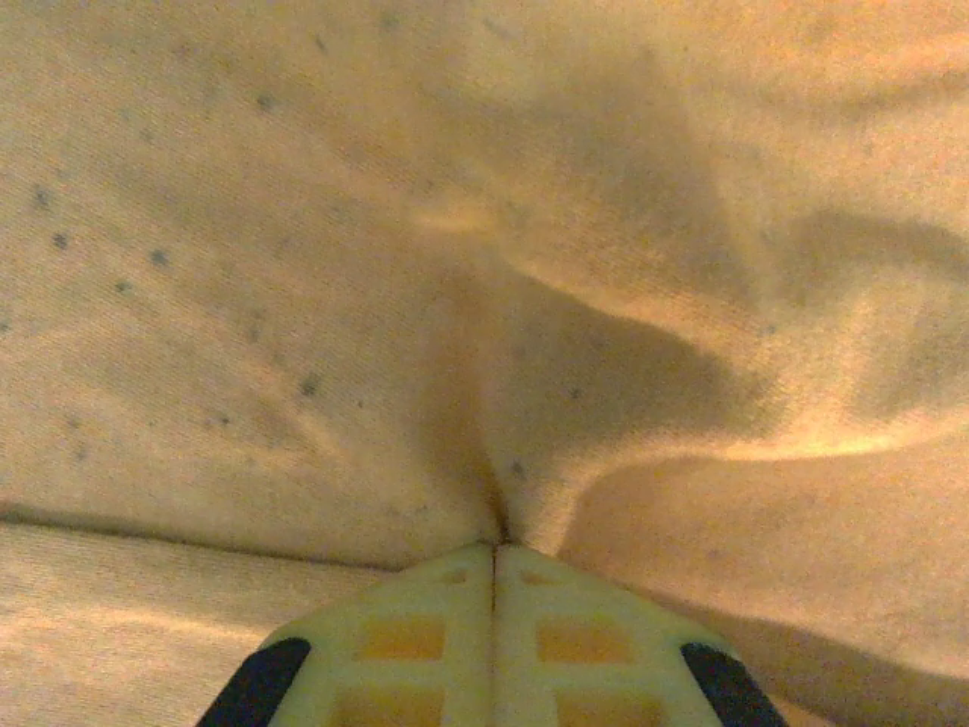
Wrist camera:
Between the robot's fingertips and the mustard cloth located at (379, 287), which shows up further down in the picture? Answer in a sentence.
In the picture, the robot's fingertips appear further down.
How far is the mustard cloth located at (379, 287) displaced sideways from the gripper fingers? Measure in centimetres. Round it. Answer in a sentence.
The lateral move that lines the hand up with the mustard cloth located at (379, 287) is 2 cm to the left.
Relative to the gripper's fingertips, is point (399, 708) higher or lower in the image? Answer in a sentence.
Point (399, 708) is lower in the image.
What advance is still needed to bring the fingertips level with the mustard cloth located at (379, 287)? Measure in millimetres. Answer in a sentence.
The fingertips would come level with the mustard cloth located at (379, 287) after a forward move of 17 mm.
